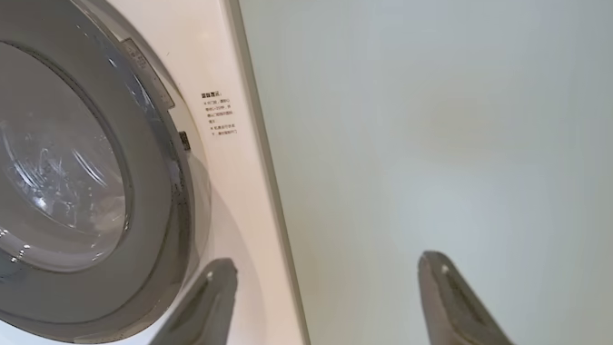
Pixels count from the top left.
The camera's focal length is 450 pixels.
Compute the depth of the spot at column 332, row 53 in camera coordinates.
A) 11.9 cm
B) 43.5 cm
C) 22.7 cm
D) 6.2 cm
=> B
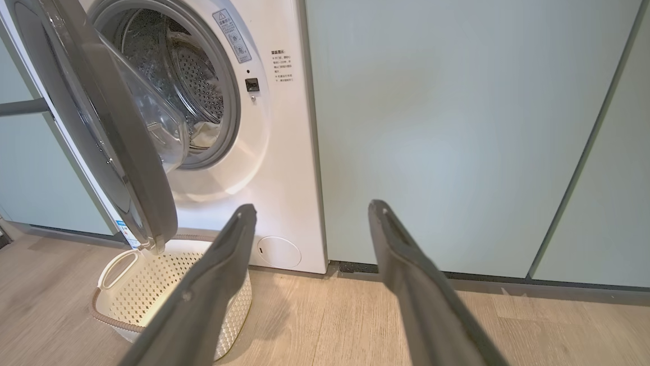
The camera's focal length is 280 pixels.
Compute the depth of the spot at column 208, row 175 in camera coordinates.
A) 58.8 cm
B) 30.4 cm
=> A
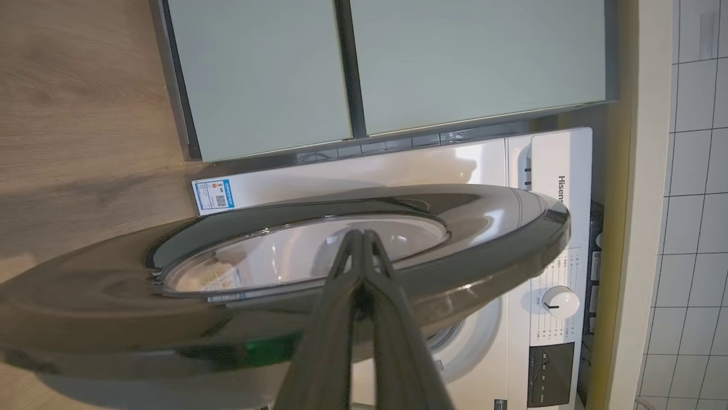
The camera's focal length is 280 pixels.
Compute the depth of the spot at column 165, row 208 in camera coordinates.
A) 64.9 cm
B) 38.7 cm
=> A
